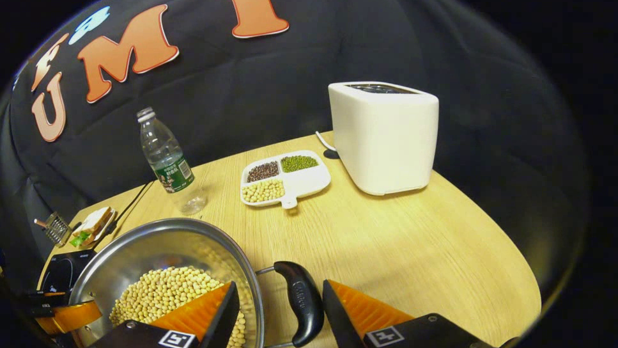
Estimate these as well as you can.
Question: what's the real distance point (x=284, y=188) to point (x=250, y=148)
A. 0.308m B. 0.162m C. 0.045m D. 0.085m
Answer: A.

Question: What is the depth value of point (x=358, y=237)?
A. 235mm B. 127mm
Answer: A.

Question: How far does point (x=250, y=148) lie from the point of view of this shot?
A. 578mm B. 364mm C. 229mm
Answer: A.

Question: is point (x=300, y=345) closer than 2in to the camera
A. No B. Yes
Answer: A.

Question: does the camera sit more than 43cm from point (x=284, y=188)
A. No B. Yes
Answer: A.

